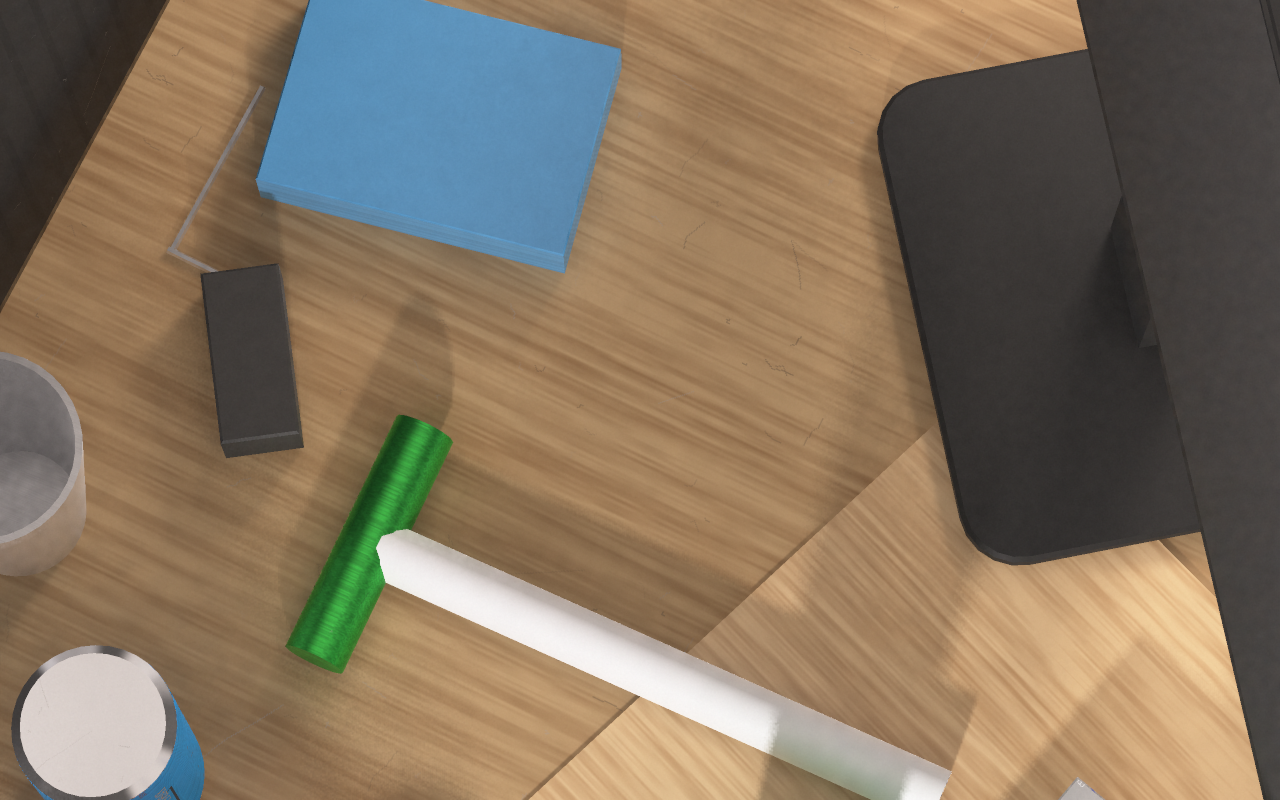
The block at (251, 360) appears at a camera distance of 1.93 m.
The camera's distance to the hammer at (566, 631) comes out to 1.90 m.
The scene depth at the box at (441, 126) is 1.96 m.
